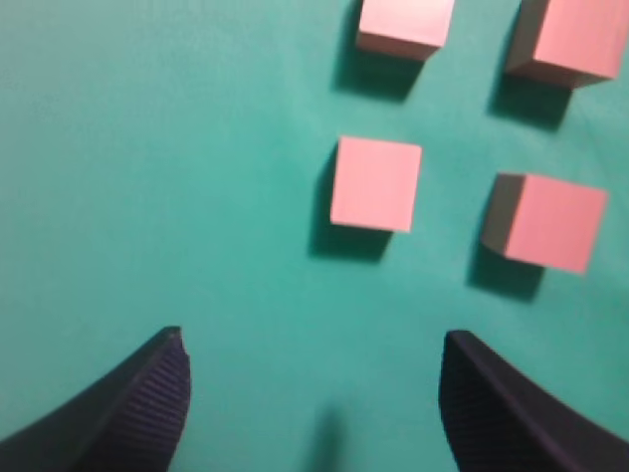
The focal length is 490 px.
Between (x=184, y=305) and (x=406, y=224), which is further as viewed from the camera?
(x=184, y=305)

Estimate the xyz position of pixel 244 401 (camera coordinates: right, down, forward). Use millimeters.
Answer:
(-30, 72, 216)

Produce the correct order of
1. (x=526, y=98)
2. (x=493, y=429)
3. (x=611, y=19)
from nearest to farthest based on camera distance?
(x=493, y=429)
(x=611, y=19)
(x=526, y=98)

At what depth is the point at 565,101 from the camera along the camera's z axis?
0.628ft

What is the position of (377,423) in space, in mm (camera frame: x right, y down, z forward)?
(27, 81, 215)

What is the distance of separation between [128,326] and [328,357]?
8.7 cm

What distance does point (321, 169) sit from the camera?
19.9cm

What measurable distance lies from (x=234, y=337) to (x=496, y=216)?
11.9cm

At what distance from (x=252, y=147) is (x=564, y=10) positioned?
0.122m

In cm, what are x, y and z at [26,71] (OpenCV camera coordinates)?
(-11.7, -6.7, 19.8)

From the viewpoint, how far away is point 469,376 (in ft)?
0.304

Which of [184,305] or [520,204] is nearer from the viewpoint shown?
[520,204]

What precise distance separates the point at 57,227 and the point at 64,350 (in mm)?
53

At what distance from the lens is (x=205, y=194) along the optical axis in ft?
0.666

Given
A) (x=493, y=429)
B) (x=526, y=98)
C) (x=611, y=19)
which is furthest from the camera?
(x=526, y=98)

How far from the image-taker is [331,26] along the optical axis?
191 mm

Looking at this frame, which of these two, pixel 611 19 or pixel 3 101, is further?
pixel 3 101

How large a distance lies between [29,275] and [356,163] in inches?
5.84

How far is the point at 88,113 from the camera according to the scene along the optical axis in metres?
0.200

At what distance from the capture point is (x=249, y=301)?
20.9 centimetres

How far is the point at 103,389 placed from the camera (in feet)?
0.285

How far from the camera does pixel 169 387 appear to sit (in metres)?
0.095

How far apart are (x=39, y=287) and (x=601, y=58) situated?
0.767 feet
